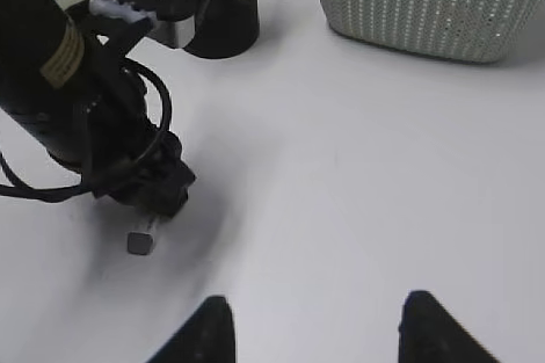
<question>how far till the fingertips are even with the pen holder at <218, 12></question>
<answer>Something like 0.391 metres.</answer>
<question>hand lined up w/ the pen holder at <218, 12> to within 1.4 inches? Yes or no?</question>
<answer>no</answer>
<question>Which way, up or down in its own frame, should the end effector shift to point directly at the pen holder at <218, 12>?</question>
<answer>Go up.</answer>
